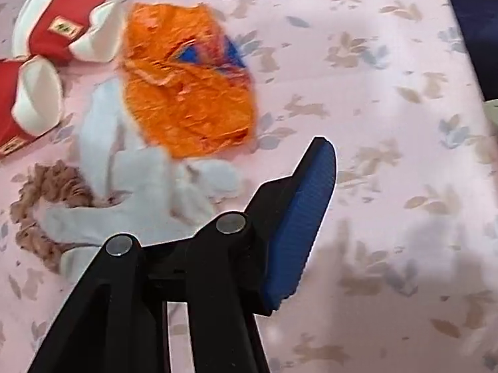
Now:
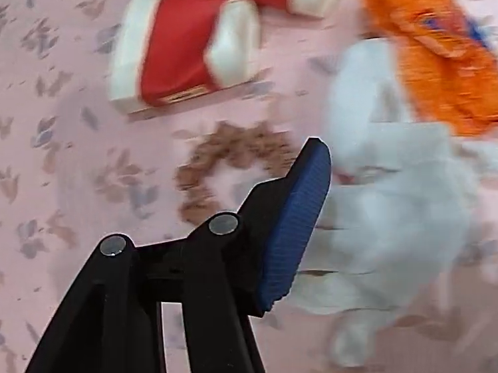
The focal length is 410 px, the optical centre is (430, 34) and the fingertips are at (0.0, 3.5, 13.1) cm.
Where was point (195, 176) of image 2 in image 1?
[23, 210]
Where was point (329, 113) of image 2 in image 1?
[82, 148]
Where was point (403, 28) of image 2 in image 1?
[126, 65]
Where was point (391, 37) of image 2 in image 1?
[122, 74]
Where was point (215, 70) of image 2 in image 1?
[20, 123]
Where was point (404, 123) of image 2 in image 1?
[135, 150]
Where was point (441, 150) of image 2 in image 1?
[154, 173]
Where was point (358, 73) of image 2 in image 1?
[101, 111]
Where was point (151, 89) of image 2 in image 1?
out of view
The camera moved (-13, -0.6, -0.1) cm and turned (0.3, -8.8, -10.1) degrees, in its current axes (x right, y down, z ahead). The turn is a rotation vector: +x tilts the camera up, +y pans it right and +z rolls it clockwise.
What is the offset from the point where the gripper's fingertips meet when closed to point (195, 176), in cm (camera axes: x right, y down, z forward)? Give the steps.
Match in image 1: (23, 210)
Lens distortion: too large to triangulate
Estimated depth ≈ 19.2 cm
Right of the camera ≈ -13.1 cm
Down from the camera ≈ 7.9 cm
From the fingertips = (right, down, depth) - fingertips = (-13.1, 7.9, 19.2) - (0.0, 3.5, 13.1) = (-13.1, 4.4, 6.1) cm
Would closing now pinch that exact spot? no
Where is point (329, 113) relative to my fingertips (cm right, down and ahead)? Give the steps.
Match in image 1: (82, 148)
Lens distortion: too large to triangulate
Estimated depth ≈ 19.1 cm
Right of the camera ≈ -4.9 cm
Down from the camera ≈ 3.8 cm
From the fingertips = (right, down, depth) - fingertips = (-4.9, 3.8, 19.1) - (0.0, 3.5, 13.1) = (-4.9, 0.3, 6.0) cm
Would closing now pinch that exact spot? no
